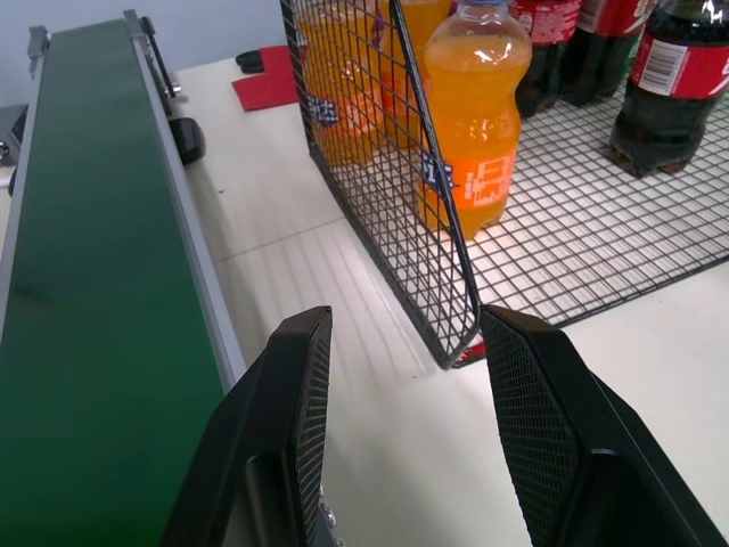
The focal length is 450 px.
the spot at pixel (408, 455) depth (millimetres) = 208
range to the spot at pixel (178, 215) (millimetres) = 235
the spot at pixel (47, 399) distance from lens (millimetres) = 157
